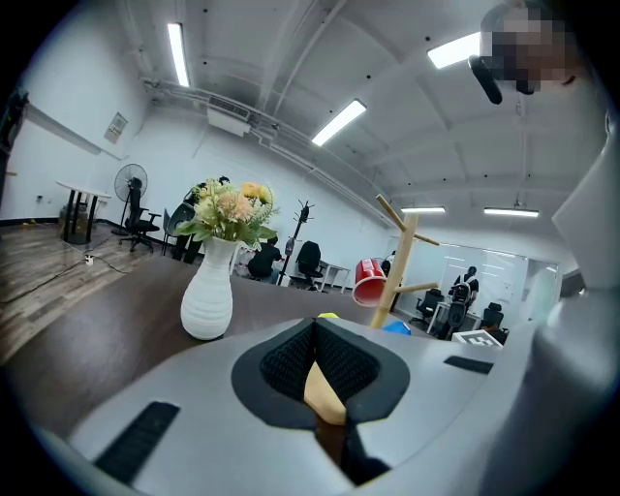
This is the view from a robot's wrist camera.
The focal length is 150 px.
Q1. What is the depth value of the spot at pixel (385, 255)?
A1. 5.10 metres

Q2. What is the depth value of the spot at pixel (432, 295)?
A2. 3.11 metres

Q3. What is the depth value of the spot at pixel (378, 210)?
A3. 4.14 metres

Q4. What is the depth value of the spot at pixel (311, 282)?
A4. 3.46 metres

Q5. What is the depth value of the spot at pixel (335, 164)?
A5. 3.71 metres

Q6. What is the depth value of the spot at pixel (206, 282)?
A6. 0.22 metres

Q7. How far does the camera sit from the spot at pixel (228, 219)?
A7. 0.20 metres

